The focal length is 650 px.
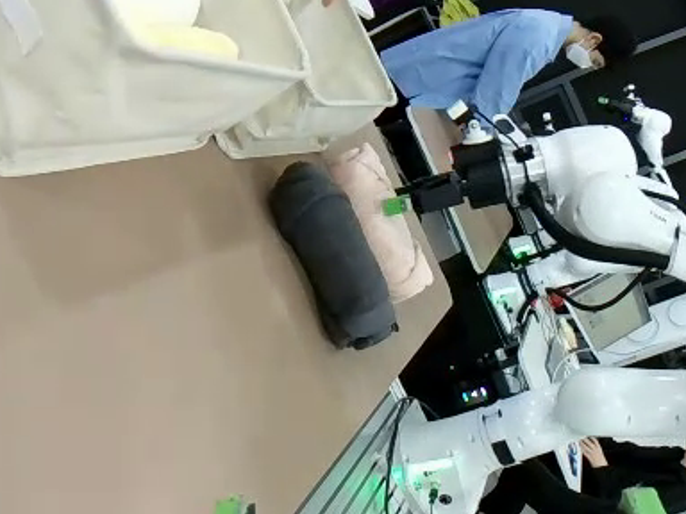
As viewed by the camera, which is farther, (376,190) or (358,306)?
(376,190)

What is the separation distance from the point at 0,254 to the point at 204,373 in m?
0.191

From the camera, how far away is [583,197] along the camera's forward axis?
741 millimetres

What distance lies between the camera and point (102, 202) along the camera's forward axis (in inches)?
18.56

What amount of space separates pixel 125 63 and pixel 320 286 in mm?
380

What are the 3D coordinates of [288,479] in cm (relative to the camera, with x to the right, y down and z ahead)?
(-5.0, 18.8, 53.0)

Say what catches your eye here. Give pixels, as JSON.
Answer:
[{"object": "pale yellow rolled towel", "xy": [190, 40]}]

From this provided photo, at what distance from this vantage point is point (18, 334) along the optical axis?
35.6 cm

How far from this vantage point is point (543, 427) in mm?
965

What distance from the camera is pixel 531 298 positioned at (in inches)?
90.22

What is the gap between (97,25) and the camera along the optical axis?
334 mm

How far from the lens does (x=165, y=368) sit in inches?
18.08

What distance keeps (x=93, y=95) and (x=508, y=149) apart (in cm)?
58.4

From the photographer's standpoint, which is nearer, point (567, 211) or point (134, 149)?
point (134, 149)

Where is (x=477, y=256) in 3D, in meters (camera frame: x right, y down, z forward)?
(0.443, -0.006, 2.109)

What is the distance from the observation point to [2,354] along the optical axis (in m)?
0.339

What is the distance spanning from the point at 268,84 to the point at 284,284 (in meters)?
0.222

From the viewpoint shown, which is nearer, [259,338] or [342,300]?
[259,338]
